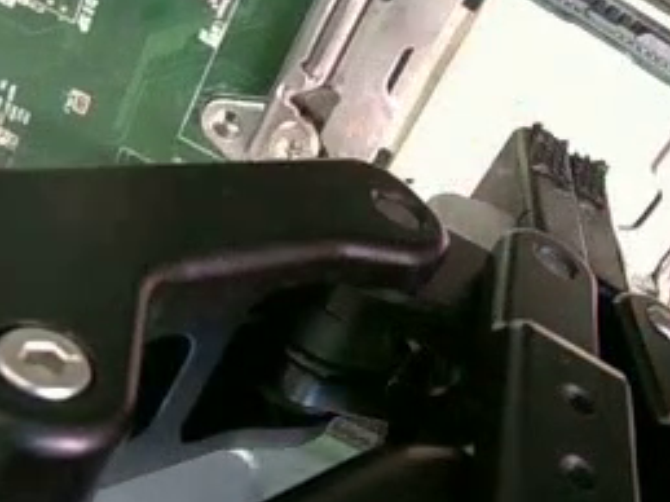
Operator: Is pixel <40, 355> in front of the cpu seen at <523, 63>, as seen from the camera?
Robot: yep
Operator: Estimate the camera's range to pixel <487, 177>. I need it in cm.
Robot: around 16.7 centimetres
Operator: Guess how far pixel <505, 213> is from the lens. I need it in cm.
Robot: around 14.8 centimetres
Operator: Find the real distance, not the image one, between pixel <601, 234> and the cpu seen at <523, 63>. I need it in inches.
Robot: around 1.6 inches
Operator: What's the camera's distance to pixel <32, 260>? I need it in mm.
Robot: around 86 millimetres
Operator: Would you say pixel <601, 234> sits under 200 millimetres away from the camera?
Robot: yep
